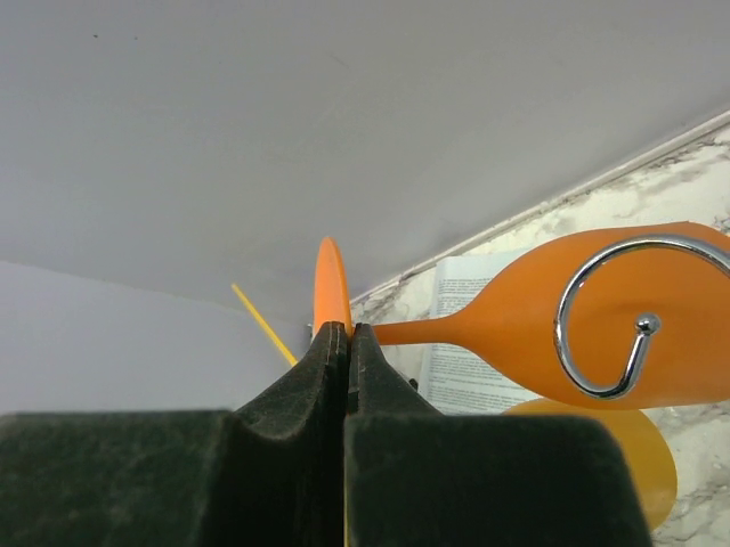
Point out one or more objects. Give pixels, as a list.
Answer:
- orange wine glass (605,313)

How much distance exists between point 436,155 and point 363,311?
40.7 centimetres

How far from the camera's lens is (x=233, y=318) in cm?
93.7

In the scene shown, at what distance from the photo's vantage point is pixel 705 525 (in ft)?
1.15

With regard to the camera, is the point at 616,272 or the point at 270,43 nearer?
the point at 616,272

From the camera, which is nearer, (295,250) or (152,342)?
(295,250)

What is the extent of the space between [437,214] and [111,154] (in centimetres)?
39.7

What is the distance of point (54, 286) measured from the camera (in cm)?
76.0

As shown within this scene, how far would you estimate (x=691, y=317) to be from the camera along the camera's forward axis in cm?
16.7

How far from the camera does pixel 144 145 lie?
0.47 meters

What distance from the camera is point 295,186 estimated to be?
544mm

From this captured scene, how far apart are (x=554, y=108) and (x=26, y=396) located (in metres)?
0.83

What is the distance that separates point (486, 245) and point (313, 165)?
27.2cm

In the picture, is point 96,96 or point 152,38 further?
point 96,96

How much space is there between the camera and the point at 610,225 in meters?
0.48

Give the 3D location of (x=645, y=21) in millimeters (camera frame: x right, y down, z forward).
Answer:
(218, -202, 348)

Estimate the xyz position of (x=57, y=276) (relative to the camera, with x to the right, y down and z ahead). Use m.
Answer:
(-0.540, -0.001, 0.768)

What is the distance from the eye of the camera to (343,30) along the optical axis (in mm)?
351
